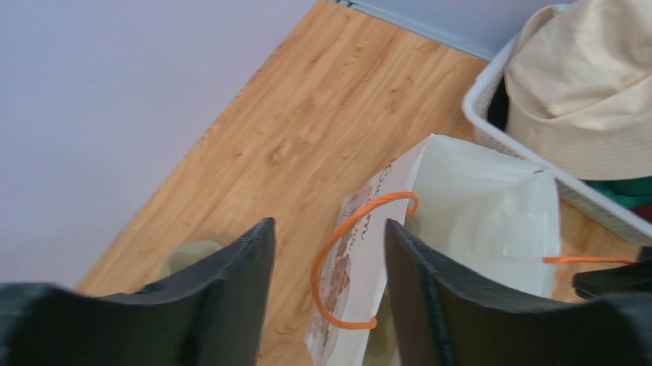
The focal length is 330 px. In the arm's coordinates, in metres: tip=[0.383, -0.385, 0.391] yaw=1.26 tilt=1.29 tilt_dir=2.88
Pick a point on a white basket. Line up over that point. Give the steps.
White basket: pixel (607, 212)
Going straight down, the gripper lands at: (369, 300)
Offset right in the picture: about 0.313 m
Offset up in the picture: about 0.101 m
Picture right, in the arm's axes = (cos(yaw), sin(yaw)) = (cos(1.26), sin(1.26)) = (0.306, 0.952)
Picture up, in the arm's axes = (-sin(yaw), cos(yaw)) = (-0.952, 0.306)
Move = offset right * picture right + offset up * picture up = 0.313 * (0.306, 0.952) + 0.101 * (-0.952, 0.306) = (0.000, 0.329) m
Goal = tip + move = (0.383, -0.385) + (0.000, 0.329) = (0.383, -0.056) m
Distance to move = sqrt(0.000^2 + 0.329^2) = 0.329 m
Already lined up (within 0.02 m)? 0.329 >= 0.02, so no
